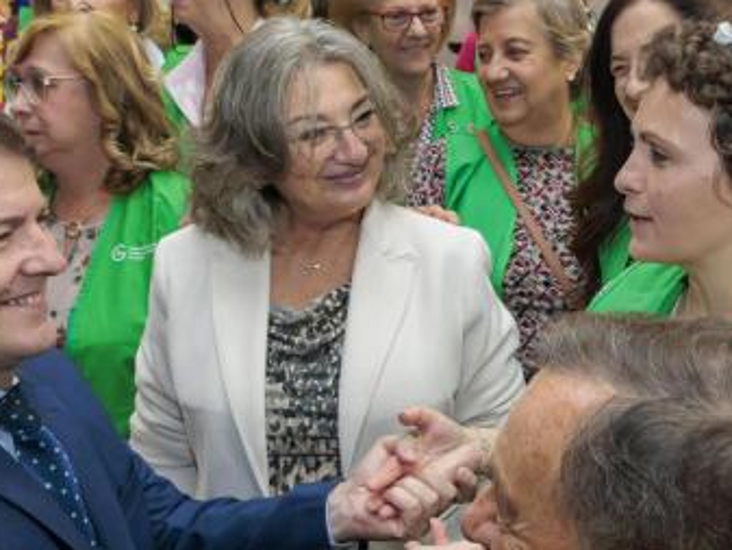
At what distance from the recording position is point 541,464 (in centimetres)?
107

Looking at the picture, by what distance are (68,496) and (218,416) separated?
21.1 inches

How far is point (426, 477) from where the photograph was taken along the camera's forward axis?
173 centimetres

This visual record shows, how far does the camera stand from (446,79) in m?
3.28

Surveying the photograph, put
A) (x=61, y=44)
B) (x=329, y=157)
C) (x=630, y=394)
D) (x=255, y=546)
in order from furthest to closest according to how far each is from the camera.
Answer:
1. (x=61, y=44)
2. (x=329, y=157)
3. (x=255, y=546)
4. (x=630, y=394)

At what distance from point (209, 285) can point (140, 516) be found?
54 centimetres

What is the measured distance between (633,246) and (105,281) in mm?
1320

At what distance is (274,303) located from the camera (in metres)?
2.10

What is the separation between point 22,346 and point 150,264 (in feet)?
3.47

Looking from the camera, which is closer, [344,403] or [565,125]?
[344,403]

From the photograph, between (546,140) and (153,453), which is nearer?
(153,453)

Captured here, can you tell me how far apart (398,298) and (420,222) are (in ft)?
0.66

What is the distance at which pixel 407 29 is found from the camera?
10.5 feet

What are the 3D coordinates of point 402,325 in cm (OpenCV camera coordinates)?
(7, 10, 203)

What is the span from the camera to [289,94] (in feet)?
6.87

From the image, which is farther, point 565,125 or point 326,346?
point 565,125

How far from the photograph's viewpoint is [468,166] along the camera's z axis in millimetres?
2784

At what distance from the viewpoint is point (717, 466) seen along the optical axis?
0.95 m

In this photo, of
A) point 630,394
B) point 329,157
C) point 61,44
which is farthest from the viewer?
point 61,44

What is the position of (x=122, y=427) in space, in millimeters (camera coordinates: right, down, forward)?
(-591, 370, 2526)

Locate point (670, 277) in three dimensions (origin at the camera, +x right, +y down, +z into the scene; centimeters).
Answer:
(57, 0, 192)

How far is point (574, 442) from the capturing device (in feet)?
3.42

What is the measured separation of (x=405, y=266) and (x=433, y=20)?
4.57ft
